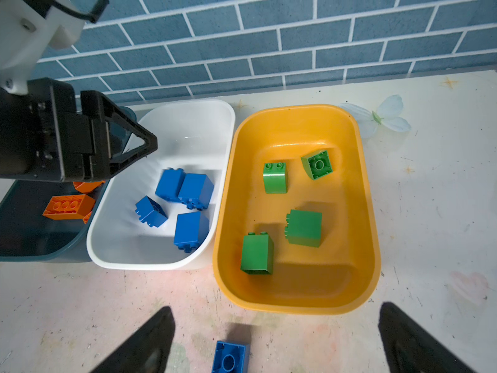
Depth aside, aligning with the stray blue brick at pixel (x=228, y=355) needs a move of five centimetres left and fifteen centimetres down.
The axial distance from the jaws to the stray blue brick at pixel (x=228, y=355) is six centimetres.
